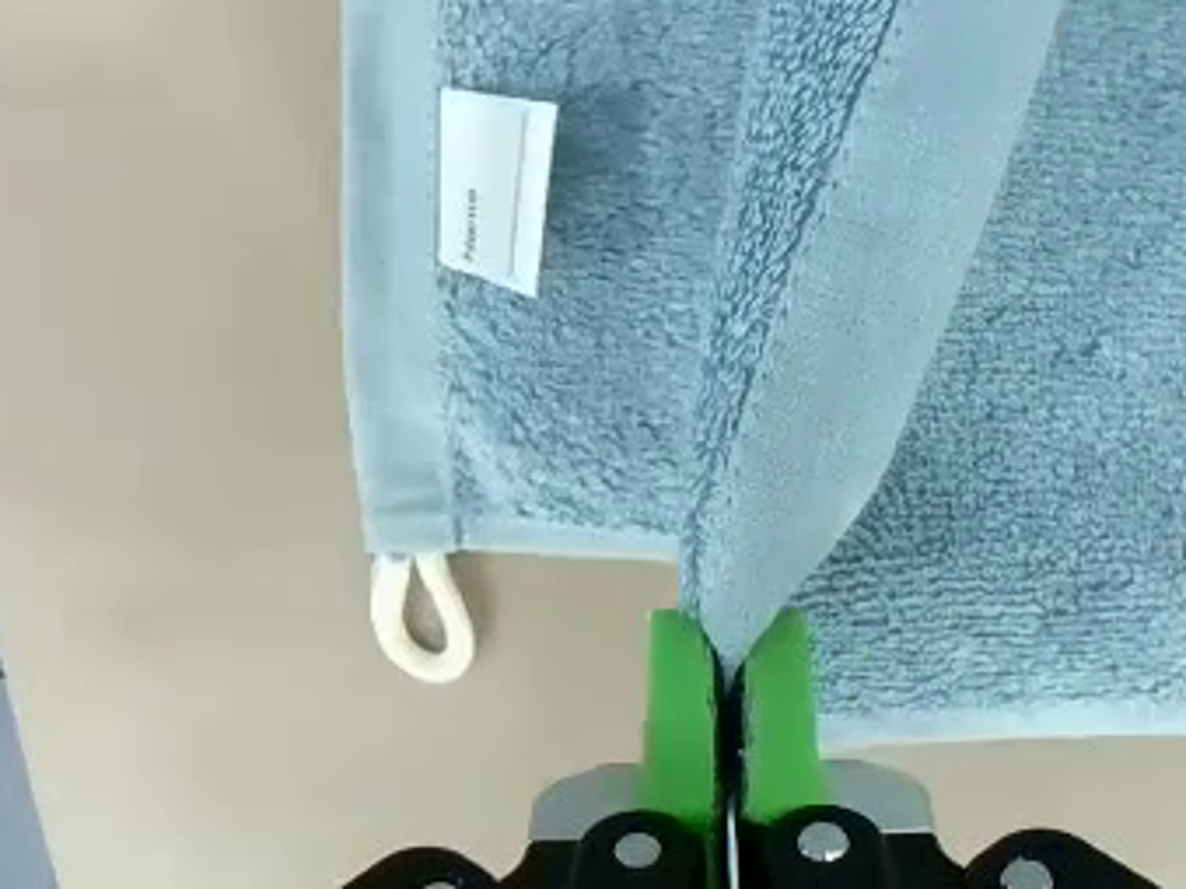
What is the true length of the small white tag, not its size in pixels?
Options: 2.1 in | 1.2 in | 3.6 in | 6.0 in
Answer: 1.2 in
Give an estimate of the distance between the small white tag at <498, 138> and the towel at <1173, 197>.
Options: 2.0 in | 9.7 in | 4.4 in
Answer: 4.4 in
